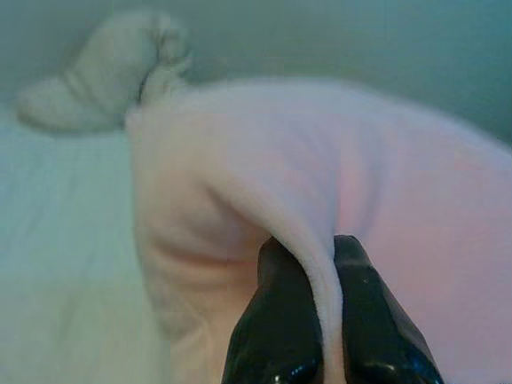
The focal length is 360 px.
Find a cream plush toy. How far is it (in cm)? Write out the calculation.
Location: (87, 97)
Opposite edges: (40, 128), (179, 24)
Apparent size = sqrt((179 - 40)^2 + (128 - 24)^2) = 174 px
Actual size ≈ 40.5 cm
Distance from the camera = focal length * actual size / apparent size = 360 * 40.5 / 174 = 83.8 cm
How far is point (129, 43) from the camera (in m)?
0.846
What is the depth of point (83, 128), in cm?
84.9
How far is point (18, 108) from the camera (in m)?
0.836
